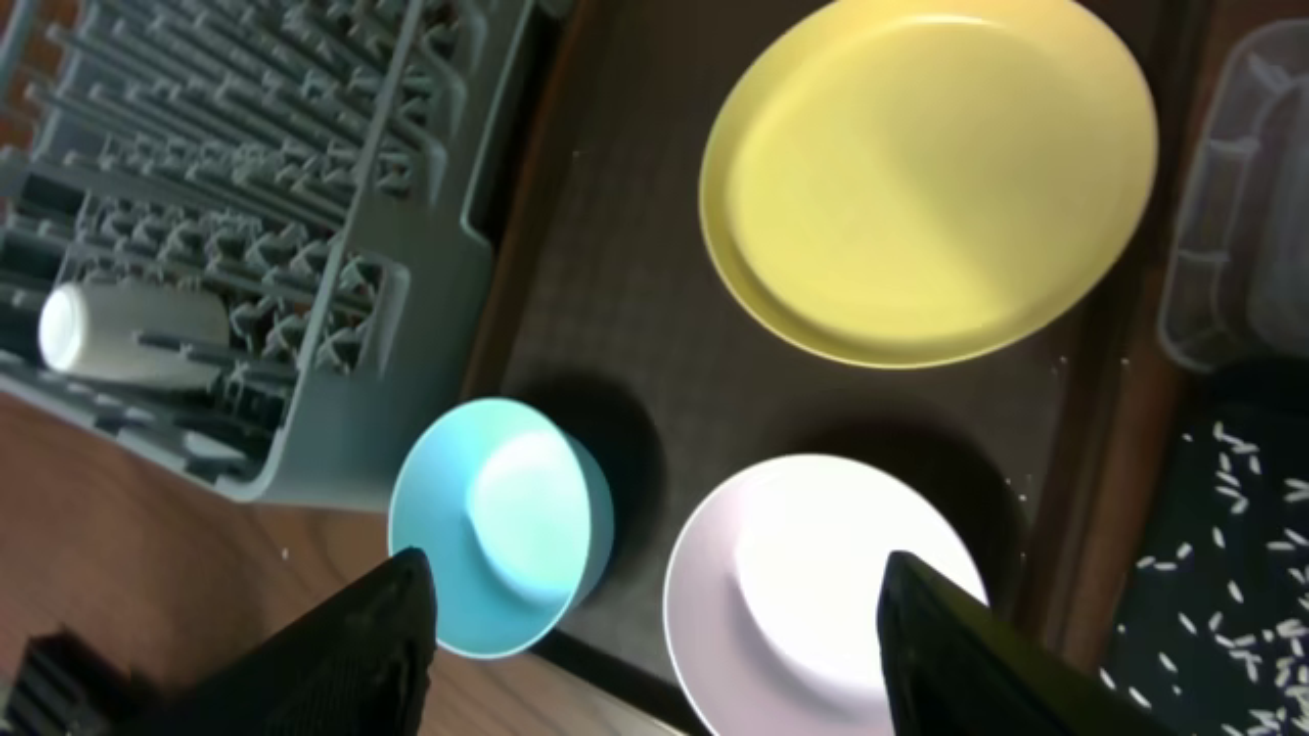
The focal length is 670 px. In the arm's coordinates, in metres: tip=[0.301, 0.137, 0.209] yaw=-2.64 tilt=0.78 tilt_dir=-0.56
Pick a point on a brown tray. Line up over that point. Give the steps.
Brown tray: pixel (620, 340)
Spot straight below the gripper: (864, 553)
Gap right in the picture ≈ -0.119 m
Gap up in the picture ≈ 0.107 m
Picture right, in the arm's axes = (cos(yaw), sin(yaw)) = (cos(-2.64), sin(-2.64)) = (-0.877, -0.481)
Picture up, in the arm's axes = (-sin(yaw), cos(yaw)) = (0.481, -0.877)
Move = gap right × picture right + gap up × picture up = -0.119 × (-0.877, -0.481) + 0.107 × (0.481, -0.877) = (0.156, -0.037) m
New position = tip + move = (0.301, 0.137) + (0.156, -0.037) = (0.457, 0.100) m
Distance to move = √(0.156² + (-0.037)²) = 0.160 m
Lined up already (within 0.02 m)? 0.160 ≥ 0.02, so no
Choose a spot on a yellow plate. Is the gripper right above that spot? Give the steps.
Yellow plate: pixel (929, 172)
Spot straight below the gripper: (864, 553)
Gap right in the picture ≈ 0.039 m
Gap up in the picture ≈ 0.169 m
Picture right, in the arm's axes = (cos(yaw), sin(yaw)) = (cos(-2.64), sin(-2.64)) = (-0.877, -0.481)
Picture up, in the arm's axes = (-sin(yaw), cos(yaw)) = (0.481, -0.877)
Move = gap right × picture right + gap up × picture up = 0.039 × (-0.877, -0.481) + 0.169 × (0.481, -0.877) = (0.047, -0.167) m
New position = tip + move = (0.301, 0.137) + (0.047, -0.167) = (0.348, -0.030) m
Distance to move = √(0.047² + (-0.167)²) = 0.173 m
Lined up (within 0.02 m)? 0.173 ≥ 0.02, so no
